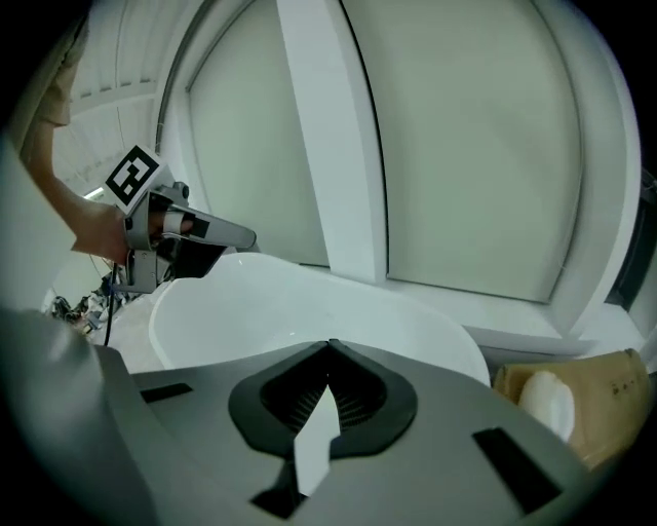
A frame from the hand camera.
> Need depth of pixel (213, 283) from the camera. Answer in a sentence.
In this image, the depth of pixel (213, 283) is roughly 0.737 m.
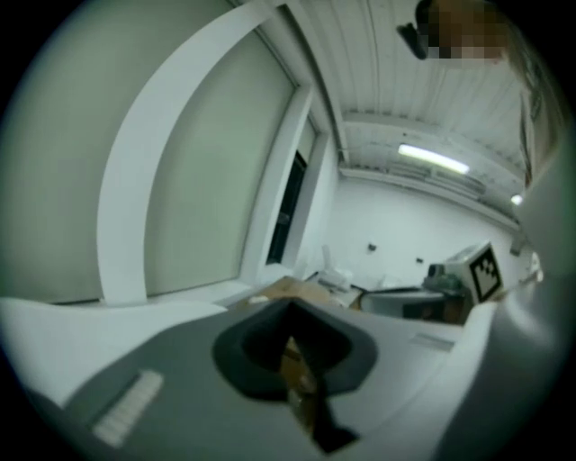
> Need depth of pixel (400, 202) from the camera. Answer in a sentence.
In this image, the depth of pixel (400, 202) is roughly 2.574 m.
